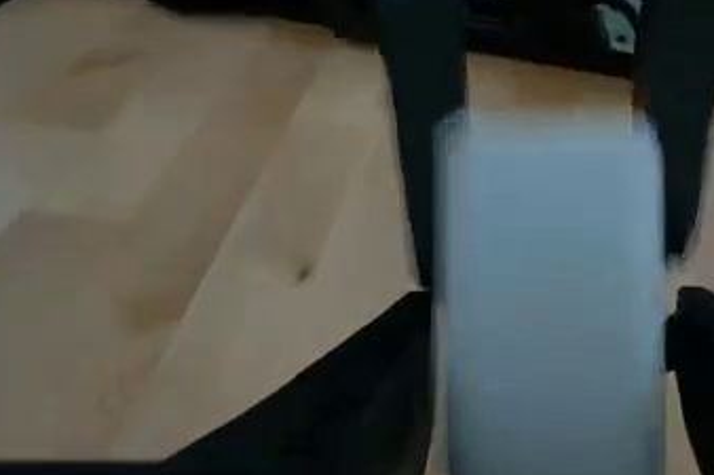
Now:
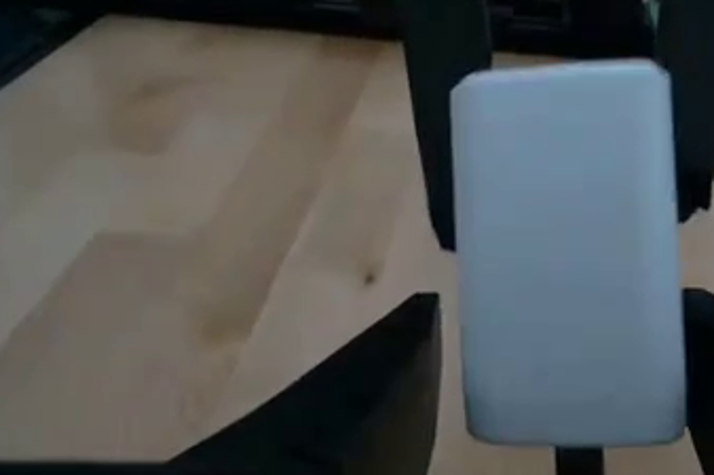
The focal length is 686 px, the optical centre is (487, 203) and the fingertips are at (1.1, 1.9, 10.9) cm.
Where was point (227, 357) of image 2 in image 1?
[153, 347]
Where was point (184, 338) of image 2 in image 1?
[110, 325]
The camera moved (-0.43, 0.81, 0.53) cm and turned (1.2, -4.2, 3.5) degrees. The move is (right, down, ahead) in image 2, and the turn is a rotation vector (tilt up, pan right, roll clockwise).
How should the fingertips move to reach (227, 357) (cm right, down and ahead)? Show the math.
In image 1: (153, 347)
Lens distortion: small
Corrected for the turn = (153, 347) rotated by (-1.2, 4.2, -3.5) degrees = (221, 375)
Shift in y = 375 - 357 = 18 px
Pixels from centre = 375 - 203 = 172 px
Depth = (focal length * move down - pixels from centre * move ahead) / shift = (686 * 0.81 - 172 * 0.53) / 18 = (555.66 - 91.16) / 18 = 464.5 / 18 = 25.8 cm
Right of the camera ≈ -9.9 cm
Down from the camera ≈ 5.9 cm
Offset = (right, down, depth) - fingertips = (-9.9, 5.9, 25.8) - (1.1, 1.9, 10.9) = (-11.0, 4.0, 14.9) cm
Between the fingers? no
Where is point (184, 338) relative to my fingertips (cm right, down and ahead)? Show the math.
In image 1: (110, 325)
Lens distortion: small
Corrected for the turn = (110, 325) rotated by (-1.2, 4.2, -3.5) degrees = (180, 356)
Shift in y = 356 - 338 = 18 px
Pixels from centre = 356 - 203 = 153 px
Depth = (focal length * move down - pixels from centre * move ahead) / shift = (686 * 0.81 - 153 * 0.53) / 18 = (555.66 - 81.09) / 18 = 474.57 / 18 = 26.4 cm
Right of the camera = (x - centre x) * depth / focal length = (184 - 487) * 26.4 / 686 = -11.7 cm
Down from the camera = (y - centre y) * depth / focal length = (338 - 203) * 26.4 / 686 = 5.2 cm
Offset = (right, down, depth) - fingertips = (-11.7, 5.2, 26.4) - (1.1, 1.9, 10.9) = (-12.8, 3.3, 15.5) cm
Between the fingers? no
